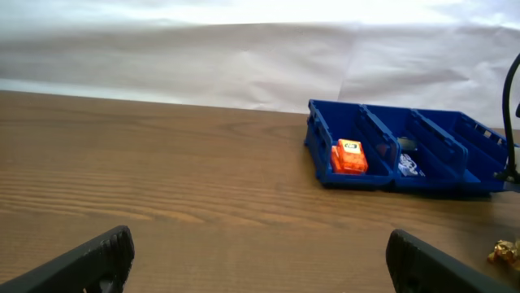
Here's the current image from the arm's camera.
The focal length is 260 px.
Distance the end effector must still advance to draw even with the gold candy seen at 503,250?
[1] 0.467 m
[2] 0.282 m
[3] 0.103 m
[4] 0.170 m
[4] 0.170 m
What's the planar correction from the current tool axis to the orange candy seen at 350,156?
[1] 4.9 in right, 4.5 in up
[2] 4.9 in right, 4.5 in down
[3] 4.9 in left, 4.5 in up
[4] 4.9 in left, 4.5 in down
[2] 4.9 in right, 4.5 in down
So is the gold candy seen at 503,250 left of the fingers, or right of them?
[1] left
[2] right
[2] right
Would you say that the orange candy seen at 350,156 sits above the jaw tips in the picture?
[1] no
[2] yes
[2] yes
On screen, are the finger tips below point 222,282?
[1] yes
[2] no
[2] no
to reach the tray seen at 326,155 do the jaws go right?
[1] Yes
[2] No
[1] Yes
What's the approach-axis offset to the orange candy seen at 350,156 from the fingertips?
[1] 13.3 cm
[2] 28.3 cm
[2] 28.3 cm
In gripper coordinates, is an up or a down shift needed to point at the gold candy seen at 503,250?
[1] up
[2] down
[2] down
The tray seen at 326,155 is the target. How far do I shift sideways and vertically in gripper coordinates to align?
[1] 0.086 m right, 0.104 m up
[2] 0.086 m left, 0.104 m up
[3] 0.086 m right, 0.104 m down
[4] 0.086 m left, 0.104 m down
[3] 0.086 m right, 0.104 m down
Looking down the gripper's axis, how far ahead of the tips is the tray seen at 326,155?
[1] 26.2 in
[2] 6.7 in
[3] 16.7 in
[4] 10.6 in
[4] 10.6 in
